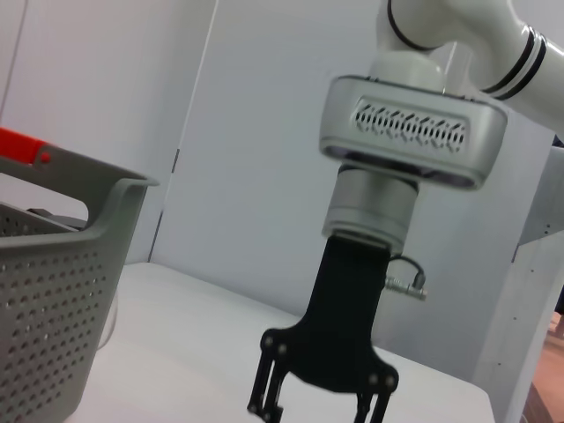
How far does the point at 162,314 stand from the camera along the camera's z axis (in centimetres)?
71.1

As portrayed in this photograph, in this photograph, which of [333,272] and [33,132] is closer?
[333,272]

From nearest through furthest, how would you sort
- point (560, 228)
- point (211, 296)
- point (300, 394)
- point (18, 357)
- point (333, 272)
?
point (18, 357) < point (333, 272) < point (300, 394) < point (211, 296) < point (560, 228)

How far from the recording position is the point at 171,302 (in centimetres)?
76.7

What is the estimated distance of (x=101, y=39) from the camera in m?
0.683

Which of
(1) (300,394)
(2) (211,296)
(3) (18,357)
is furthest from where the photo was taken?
(2) (211,296)

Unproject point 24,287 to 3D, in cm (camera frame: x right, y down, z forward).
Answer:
(-14.0, 4.0, 30.0)

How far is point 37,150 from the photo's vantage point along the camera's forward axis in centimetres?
46.8

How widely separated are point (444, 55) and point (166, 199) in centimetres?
53.0

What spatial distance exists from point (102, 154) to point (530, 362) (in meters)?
1.457

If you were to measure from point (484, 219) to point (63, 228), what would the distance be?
69.3 centimetres

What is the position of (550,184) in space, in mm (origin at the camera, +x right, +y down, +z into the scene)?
(786, -88, 1557)

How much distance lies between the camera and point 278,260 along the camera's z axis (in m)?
0.922

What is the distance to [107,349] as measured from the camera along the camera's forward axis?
1.833 ft

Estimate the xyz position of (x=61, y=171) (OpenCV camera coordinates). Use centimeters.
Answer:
(-18.2, -3.7, 45.8)

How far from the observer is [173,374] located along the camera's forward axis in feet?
1.787

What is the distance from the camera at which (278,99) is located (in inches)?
35.89

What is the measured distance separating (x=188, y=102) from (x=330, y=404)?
57.8 centimetres

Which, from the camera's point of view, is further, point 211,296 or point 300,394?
point 211,296

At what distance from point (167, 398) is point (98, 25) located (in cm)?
45.6

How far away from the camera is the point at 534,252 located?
1628mm

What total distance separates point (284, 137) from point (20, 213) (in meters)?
0.519
